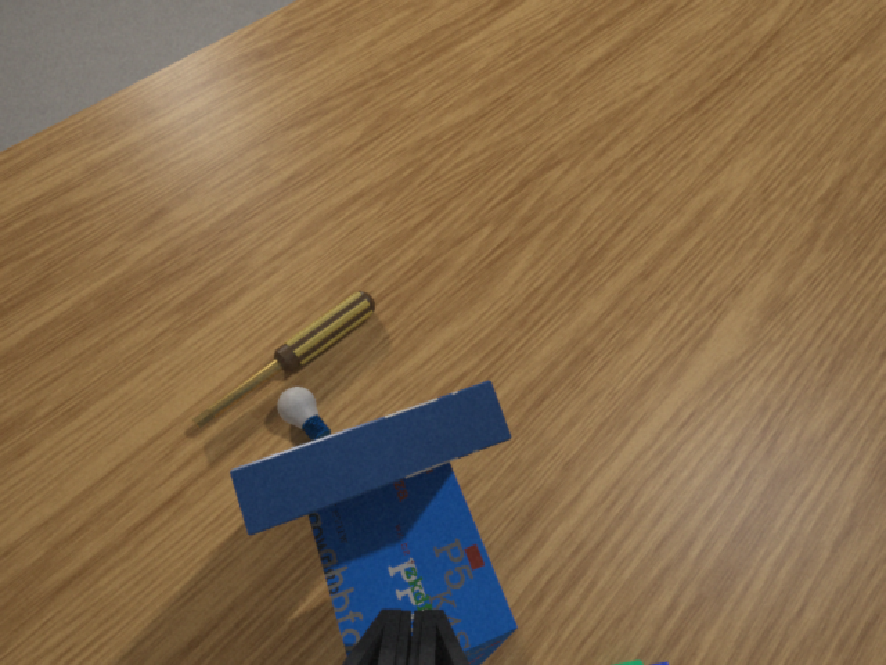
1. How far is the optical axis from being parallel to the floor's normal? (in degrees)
32
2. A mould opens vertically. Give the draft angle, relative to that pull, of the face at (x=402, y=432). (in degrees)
68
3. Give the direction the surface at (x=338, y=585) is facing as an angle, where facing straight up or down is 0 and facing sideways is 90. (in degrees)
0
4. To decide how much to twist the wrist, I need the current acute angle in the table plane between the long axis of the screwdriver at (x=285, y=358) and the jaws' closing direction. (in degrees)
44
